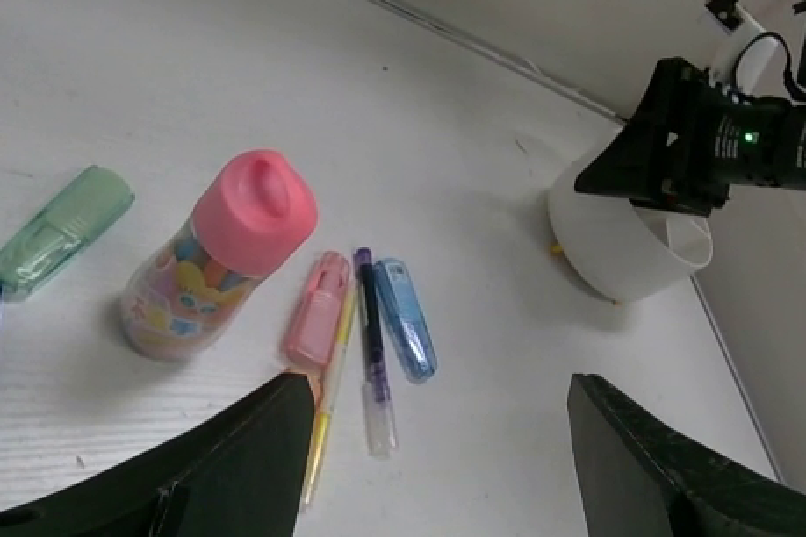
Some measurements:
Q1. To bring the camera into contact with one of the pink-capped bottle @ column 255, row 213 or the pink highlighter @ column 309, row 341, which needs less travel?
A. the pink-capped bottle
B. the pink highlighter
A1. A

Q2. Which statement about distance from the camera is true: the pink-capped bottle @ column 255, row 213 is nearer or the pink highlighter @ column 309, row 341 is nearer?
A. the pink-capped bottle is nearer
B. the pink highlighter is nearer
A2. A

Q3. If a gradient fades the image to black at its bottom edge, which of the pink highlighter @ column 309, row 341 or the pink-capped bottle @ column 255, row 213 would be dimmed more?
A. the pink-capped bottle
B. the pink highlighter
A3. B

